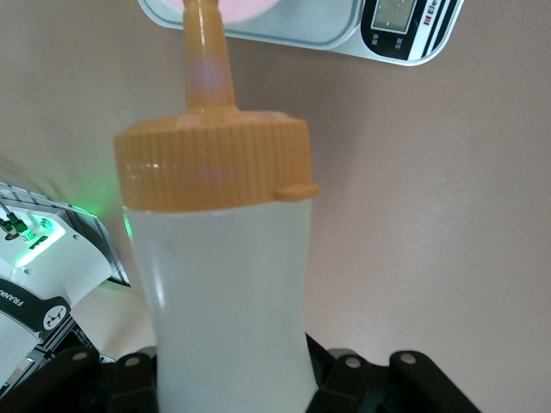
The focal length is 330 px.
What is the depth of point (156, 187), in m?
0.08
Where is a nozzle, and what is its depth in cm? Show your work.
Position in the image: (209, 83)
Edge pixels: (186, 57), (227, 55)
Apparent size = √((227 − 186)² + (57 − 55)²) = 41 px
True size ≈ 3.0 cm
Depth = focal length × true size / apparent size = 330 × 3.0 / 41 = 24.1 cm
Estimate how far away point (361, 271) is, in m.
0.38
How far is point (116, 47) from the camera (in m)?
0.29
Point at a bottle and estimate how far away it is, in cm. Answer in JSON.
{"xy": [219, 189], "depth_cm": 7.5}
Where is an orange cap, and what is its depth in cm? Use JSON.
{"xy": [217, 157], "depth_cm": 7.4}
